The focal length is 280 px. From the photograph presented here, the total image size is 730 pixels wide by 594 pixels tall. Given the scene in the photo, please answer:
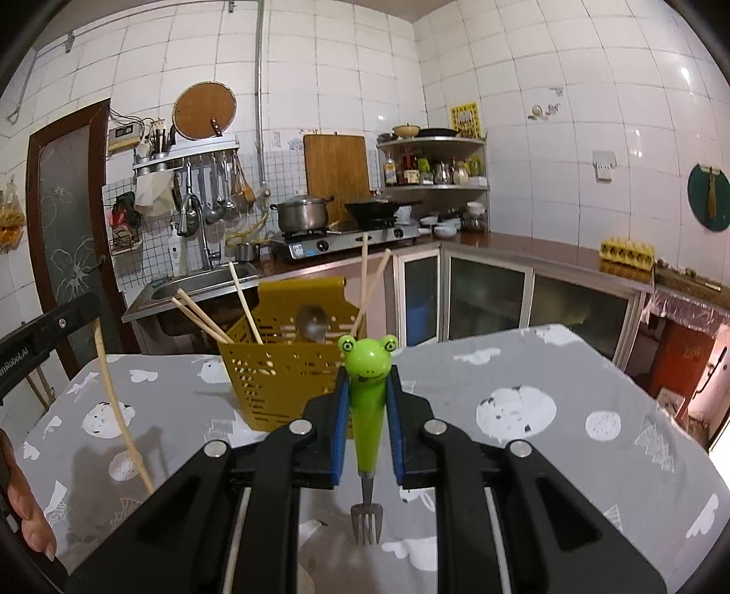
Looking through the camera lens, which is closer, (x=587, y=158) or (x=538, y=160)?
(x=587, y=158)

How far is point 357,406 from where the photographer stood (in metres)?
0.11

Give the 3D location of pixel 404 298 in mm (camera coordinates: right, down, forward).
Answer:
(194, -7, 1423)

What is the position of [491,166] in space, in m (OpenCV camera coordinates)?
(0.845, -0.901, 1.608)

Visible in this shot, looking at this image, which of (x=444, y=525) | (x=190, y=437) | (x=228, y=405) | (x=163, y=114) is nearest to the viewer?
(x=444, y=525)

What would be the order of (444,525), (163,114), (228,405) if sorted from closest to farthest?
(444,525)
(228,405)
(163,114)

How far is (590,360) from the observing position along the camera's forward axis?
0.35m

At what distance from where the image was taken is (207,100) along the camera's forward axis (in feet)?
3.51

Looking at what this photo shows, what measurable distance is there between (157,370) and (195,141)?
1.30 meters

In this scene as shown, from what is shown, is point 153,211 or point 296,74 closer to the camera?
point 153,211

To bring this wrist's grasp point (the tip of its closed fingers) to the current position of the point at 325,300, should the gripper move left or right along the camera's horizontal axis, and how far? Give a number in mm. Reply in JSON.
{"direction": "left", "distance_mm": 47}

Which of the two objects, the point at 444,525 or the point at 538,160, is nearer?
the point at 444,525

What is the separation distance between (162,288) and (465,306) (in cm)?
153.8

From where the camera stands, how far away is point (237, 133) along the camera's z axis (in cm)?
125.0

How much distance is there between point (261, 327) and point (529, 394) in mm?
365

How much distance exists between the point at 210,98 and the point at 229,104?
127 millimetres

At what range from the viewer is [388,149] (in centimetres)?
174.6

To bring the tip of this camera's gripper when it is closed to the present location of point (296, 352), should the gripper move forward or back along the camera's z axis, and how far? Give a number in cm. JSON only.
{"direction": "forward", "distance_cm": 12.8}

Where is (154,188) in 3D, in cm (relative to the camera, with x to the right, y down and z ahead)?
(-100.0, -52.9, 97.5)

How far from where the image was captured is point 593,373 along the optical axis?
32.4 cm

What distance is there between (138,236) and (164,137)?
53.1cm

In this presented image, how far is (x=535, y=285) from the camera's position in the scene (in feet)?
3.49

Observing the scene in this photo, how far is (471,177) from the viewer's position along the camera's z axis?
5.440 feet

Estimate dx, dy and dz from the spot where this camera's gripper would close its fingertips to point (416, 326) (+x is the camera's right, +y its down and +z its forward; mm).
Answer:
(283, 109, 1419)

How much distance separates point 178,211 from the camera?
1181 millimetres

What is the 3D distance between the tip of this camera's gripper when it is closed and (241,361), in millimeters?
193

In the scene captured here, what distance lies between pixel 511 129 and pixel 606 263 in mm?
1056
